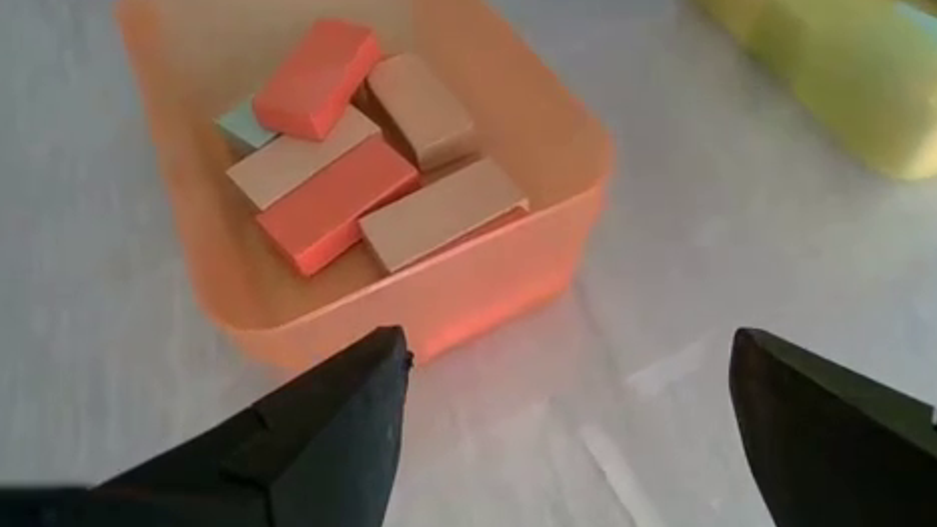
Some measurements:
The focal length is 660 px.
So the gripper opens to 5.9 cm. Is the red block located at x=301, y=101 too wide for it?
no

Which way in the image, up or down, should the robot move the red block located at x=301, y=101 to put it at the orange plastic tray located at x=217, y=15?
up

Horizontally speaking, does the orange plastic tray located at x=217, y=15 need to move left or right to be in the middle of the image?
right

